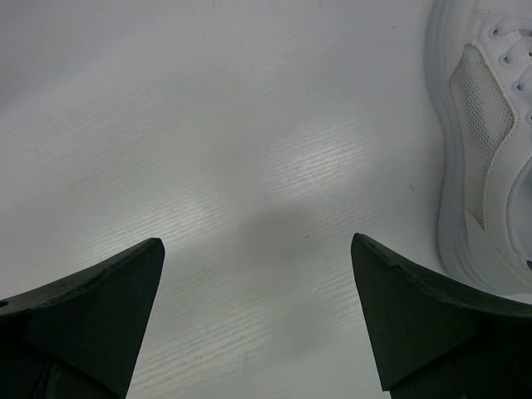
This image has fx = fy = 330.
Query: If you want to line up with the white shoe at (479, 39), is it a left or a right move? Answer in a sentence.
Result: To center on the white shoe at (479, 39), the arm must translate right.
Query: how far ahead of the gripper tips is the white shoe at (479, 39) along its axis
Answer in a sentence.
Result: The remaining forward travel before the fingers are even with the white shoe at (479, 39) is 0.126 m.
